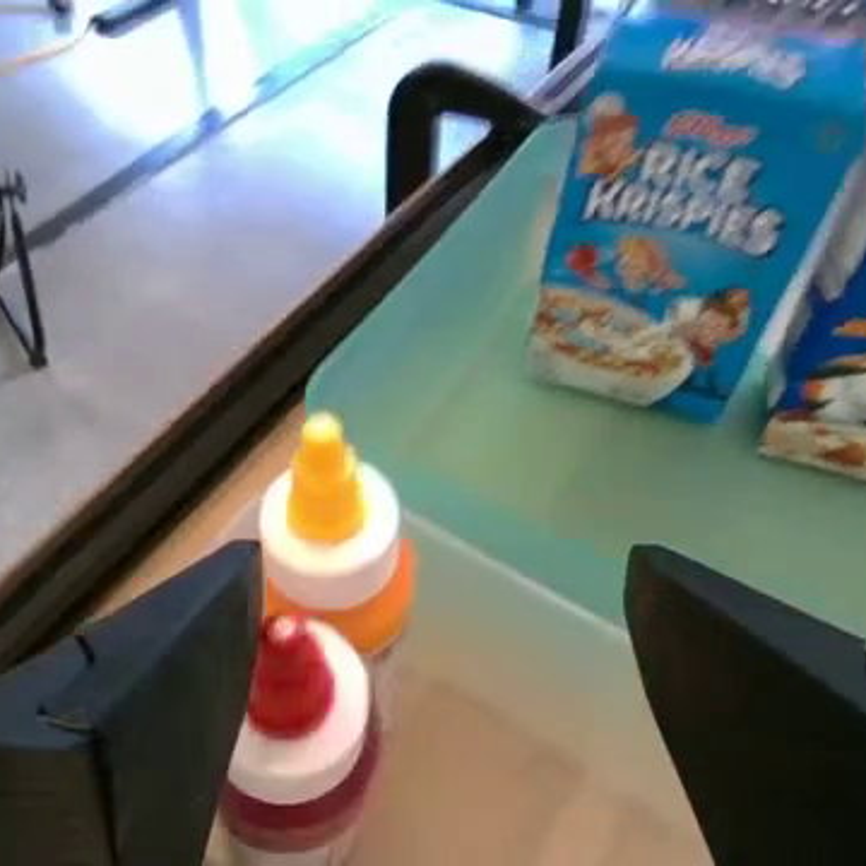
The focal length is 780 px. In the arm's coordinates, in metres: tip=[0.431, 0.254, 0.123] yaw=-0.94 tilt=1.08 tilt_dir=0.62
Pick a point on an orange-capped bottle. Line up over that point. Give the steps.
Orange-capped bottle: pixel (325, 542)
Going straight down, the gripper lands at: (405, 834)
Offset right in the picture ≈ -0.018 m
Offset up in the picture ≈ 0.023 m
Picture right, in the arm's axes = (cos(yaw), sin(yaw)) = (cos(-0.94), sin(-0.94)) = (0.590, -0.808)
Picture up, in the arm's axes = (-sin(yaw), cos(yaw)) = (0.808, 0.590)
Move = offset right × picture right + offset up × picture up = -0.018 × (0.590, -0.808) + 0.023 × (0.808, 0.590) = (0.008, 0.028) m
New position = tip + move = (0.431, 0.254) + (0.008, 0.028) = (0.439, 0.282) m
Length of the move = √(0.008² + 0.028²) = 0.029 m
Lined up before the move (within 0.02 m)? 0.029 ≥ 0.02, so no
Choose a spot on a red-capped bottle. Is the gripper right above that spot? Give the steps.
Red-capped bottle: pixel (292, 720)
Going straight down, the gripper lands at: (405, 834)
Offset right in the picture ≈ -0.023 m
Offset up in the picture ≈ -0.006 m (measured parallel to the ground, though from here the point appears above the landing spot)
Picture right, in the arm's axes = (cos(yaw), sin(yaw)) = (cos(-0.94), sin(-0.94)) = (0.590, -0.808)
Picture up, in the arm's axes = (-sin(yaw), cos(yaw)) = (0.808, 0.590)
Move = offset right × picture right + offset up × picture up = -0.023 × (0.590, -0.808) + (-0.006) × (0.808, 0.590) = (-0.018, 0.015) m
New position = tip + move = (0.431, 0.254) + (-0.018, 0.015) = (0.413, 0.269) m
Length of the move = √((-0.018)² + 0.015²) = 0.023 m
Lined up (within 0.02 m)? 0.023 ≥ 0.02, so no
